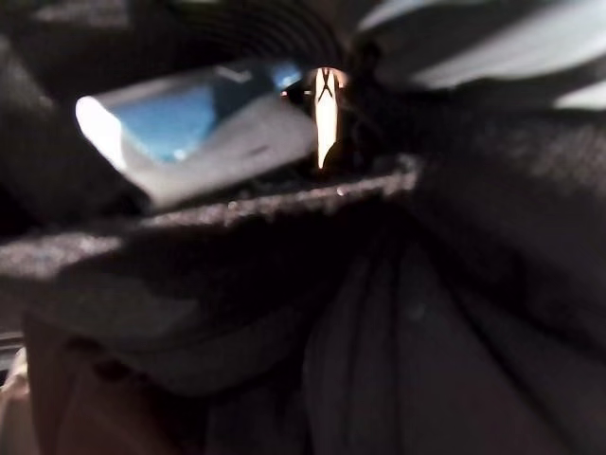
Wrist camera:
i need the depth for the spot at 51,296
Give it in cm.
about 6.7 centimetres
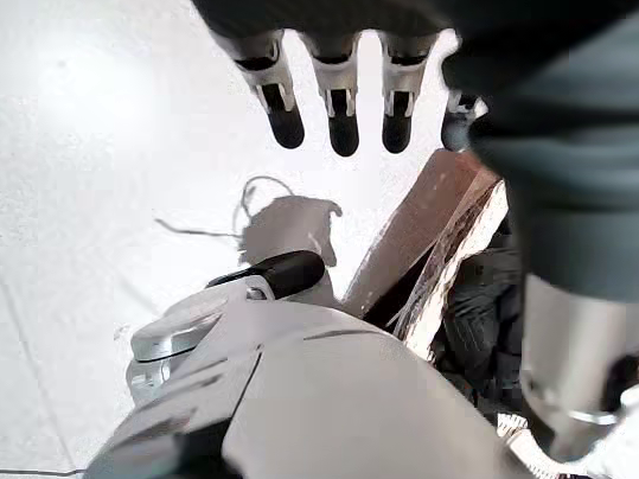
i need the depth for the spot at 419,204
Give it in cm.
about 63.6 centimetres
